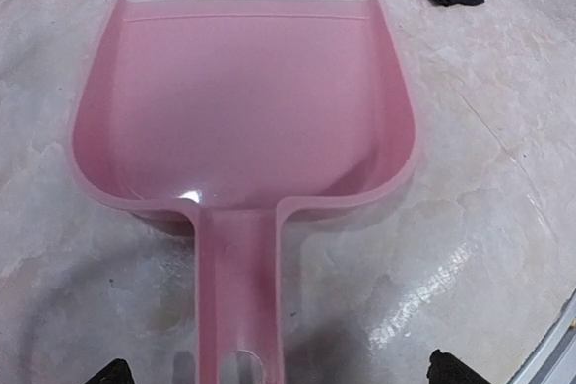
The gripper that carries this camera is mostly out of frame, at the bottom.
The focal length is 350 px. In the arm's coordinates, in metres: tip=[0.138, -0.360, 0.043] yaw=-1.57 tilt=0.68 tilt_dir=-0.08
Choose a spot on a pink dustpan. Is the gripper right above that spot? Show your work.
Pink dustpan: at (231, 114)
Going straight down, the gripper lands at: (276, 360)
Gap right in the image: about -0.017 m
Gap up in the image: about 0.103 m
Image right, in the arm's axes = (cos(yaw), sin(yaw)) = (cos(-1.57), sin(-1.57)) = (0.001, -1.000)
Image up, in the arm's axes = (-sin(yaw), cos(yaw)) = (1.000, 0.001)
Move = gap right * image right + gap up * image up = -0.017 * (0.001, -1.000) + 0.103 * (1.000, 0.001) = (0.103, 0.017) m
Goal = tip + move = (0.138, -0.360) + (0.103, 0.017) = (0.241, -0.343) m
Length of the move = sqrt(0.103^2 + 0.017^2) = 0.104 m
Lined up (within 0.02 m)? 0.104 >= 0.02, so no
